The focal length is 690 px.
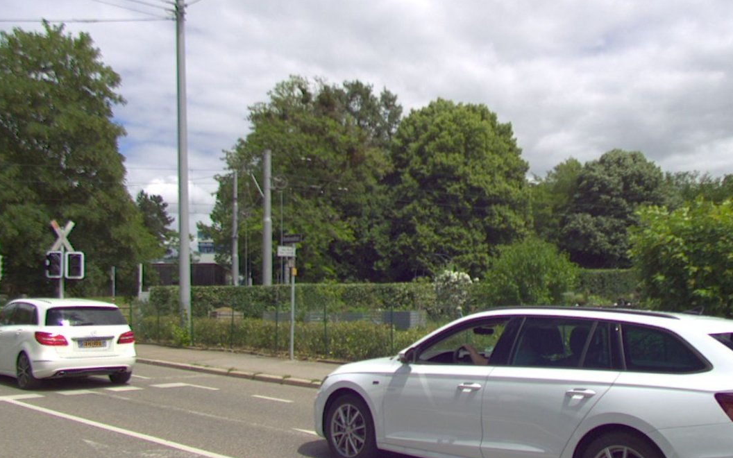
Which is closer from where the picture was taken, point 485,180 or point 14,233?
point 14,233

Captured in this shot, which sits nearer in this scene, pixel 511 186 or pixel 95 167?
pixel 95 167

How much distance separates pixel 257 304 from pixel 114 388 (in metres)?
15.2

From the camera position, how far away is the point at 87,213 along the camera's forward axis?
4201 cm

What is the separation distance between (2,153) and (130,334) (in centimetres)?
3424

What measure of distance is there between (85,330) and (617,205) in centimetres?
6334

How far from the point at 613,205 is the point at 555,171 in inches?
395

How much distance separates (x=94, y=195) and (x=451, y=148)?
24789 mm

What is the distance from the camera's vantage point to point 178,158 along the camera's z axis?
21.0m

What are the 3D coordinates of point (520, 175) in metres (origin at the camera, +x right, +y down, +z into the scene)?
(12.94, -4.32, 57.08)

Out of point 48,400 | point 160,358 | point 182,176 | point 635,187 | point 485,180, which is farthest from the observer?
point 635,187

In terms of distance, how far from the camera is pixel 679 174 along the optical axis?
245 feet

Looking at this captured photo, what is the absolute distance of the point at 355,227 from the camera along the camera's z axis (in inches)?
2116

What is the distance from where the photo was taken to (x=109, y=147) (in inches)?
1736

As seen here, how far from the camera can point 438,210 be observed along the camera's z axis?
5113 centimetres

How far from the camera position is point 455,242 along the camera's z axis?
49785 mm

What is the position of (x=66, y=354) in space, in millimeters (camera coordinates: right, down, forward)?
(-4853, 2018, 11656)

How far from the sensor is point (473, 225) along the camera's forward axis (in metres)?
50.6

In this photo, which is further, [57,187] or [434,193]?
[434,193]

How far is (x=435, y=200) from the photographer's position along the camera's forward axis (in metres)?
51.3

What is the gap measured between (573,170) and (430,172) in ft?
92.1

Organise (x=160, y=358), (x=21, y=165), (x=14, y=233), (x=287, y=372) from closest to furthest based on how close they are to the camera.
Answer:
(x=287, y=372)
(x=160, y=358)
(x=14, y=233)
(x=21, y=165)

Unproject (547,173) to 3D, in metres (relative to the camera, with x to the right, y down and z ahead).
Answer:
(20.08, -5.99, 75.53)
